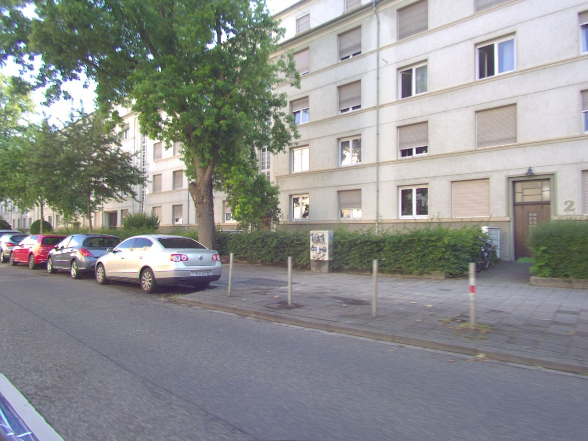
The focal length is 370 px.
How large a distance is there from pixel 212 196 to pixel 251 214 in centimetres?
183

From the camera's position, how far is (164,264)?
8.55 meters

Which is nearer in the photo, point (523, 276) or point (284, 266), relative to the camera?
point (523, 276)

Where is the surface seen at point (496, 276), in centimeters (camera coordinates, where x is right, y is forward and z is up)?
(566, 1042, -154)

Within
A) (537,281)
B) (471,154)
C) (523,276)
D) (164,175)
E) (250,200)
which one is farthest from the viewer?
(164,175)

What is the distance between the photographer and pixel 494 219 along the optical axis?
15.9m

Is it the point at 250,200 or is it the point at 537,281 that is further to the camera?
the point at 250,200

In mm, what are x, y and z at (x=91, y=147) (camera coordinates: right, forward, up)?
(-12445, 22187, 4319)

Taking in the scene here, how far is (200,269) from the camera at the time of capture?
28.9ft

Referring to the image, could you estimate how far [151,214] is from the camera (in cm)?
3502

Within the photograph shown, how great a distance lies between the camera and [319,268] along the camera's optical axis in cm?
1253

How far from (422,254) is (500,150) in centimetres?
847

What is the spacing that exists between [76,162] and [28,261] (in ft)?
34.7

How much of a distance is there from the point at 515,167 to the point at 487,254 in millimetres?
5861

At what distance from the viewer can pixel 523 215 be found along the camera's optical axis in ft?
51.4

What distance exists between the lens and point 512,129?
15.8m

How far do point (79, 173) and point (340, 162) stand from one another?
15466mm

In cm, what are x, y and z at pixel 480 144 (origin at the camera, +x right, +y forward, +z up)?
(833, 1660, 330)

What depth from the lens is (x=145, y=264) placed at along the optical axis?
8.91m

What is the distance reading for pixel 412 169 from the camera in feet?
60.4

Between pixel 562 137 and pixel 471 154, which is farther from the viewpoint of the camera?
pixel 471 154

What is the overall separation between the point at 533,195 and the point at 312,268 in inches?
392

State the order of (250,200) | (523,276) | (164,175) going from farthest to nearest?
(164,175) > (250,200) > (523,276)
